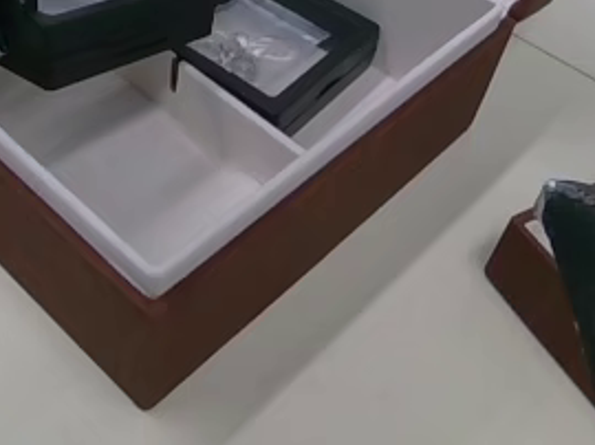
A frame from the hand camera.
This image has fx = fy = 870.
The spot at (254, 161) sits deeper in the scene than the spot at (111, 415), by 2 in.
The z-distance from the camera to the spot at (366, 203) is 11 in.
Looking through the camera, the spot at (459, 402) is about 11 in away.
The spot at (239, 27) appears at a camera distance of 13 in.
